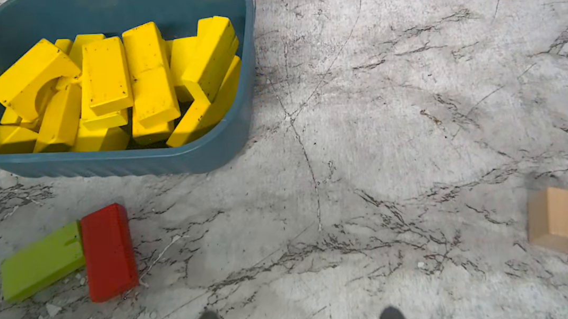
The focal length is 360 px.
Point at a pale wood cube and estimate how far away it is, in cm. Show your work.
Pixel: (564, 220)
Opposite edges: (564, 189), (565, 253)
Size in pixels = sqrt((565 - 564)^2 + (253 - 189)^2) = 64 px
True size ≈ 4.1 cm
Depth = focal length * true size / size in pixels = 360 * 4.1 / 64 = 23.1 cm
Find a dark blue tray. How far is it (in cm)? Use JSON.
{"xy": [91, 167], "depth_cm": 26.4}
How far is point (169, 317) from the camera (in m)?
0.252
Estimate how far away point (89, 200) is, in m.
0.301
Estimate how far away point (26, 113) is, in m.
0.294
